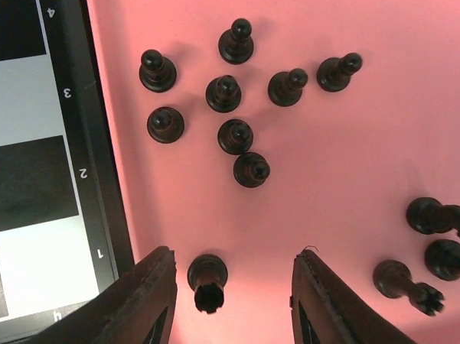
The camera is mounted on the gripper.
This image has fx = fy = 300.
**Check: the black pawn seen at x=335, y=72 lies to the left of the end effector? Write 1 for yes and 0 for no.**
0

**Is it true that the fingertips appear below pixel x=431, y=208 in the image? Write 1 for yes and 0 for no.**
1.

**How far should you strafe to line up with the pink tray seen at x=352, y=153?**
For the fingers to line up with the pink tray seen at x=352, y=153, the hand should shift 5.3 centimeters right.

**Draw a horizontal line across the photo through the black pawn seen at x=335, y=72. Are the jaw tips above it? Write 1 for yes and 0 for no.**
0.

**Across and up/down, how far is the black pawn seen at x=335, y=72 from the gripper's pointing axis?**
The in-plane displacement from the gripper axis to the black pawn seen at x=335, y=72 amounts to 4.1 centimeters right and 5.0 centimeters up.

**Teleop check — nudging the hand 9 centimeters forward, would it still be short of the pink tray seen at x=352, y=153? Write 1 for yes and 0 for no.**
0

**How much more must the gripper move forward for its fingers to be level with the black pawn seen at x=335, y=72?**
The fingertips would come level with the black pawn seen at x=335, y=72 after a forward move of 6.1 centimeters.

